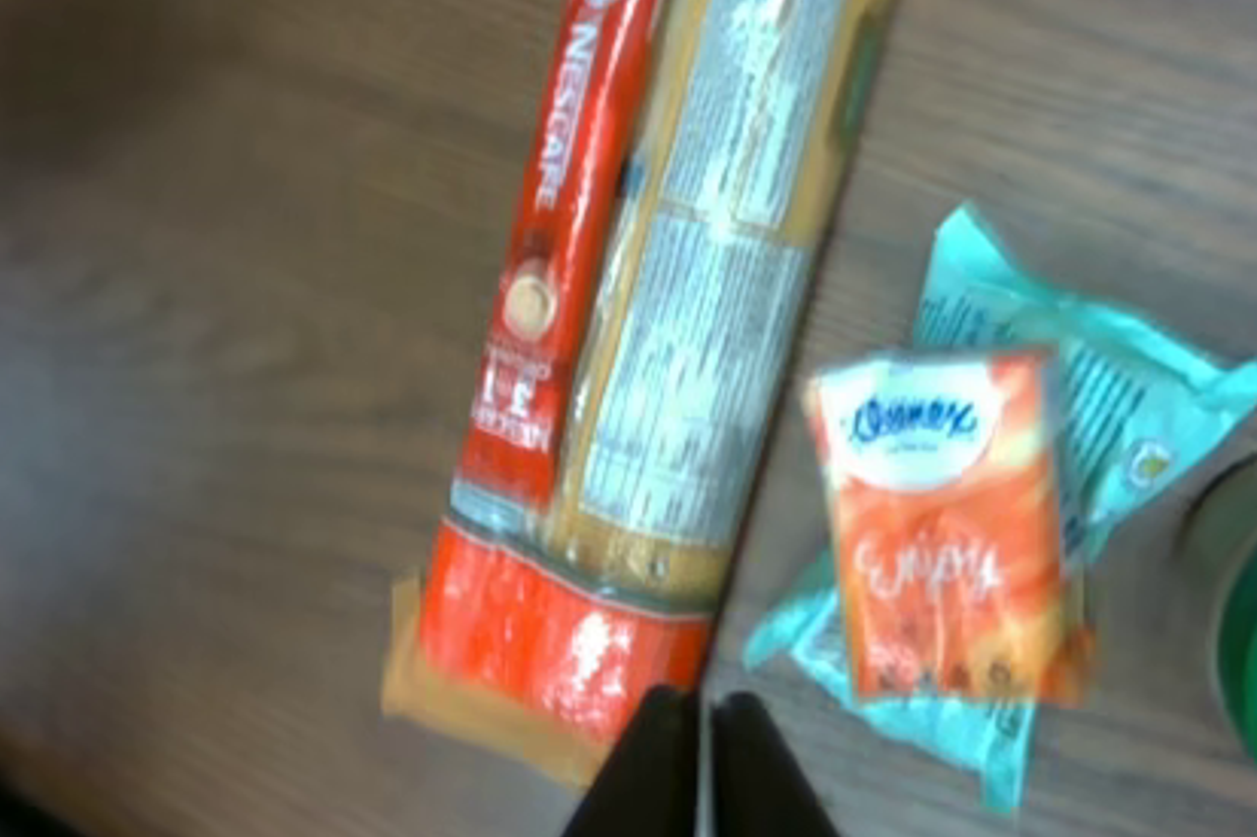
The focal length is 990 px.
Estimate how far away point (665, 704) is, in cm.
8.8
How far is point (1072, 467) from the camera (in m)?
0.218
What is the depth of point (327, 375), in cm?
32.1
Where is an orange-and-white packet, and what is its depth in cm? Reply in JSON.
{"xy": [932, 424], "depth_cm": 20.2}
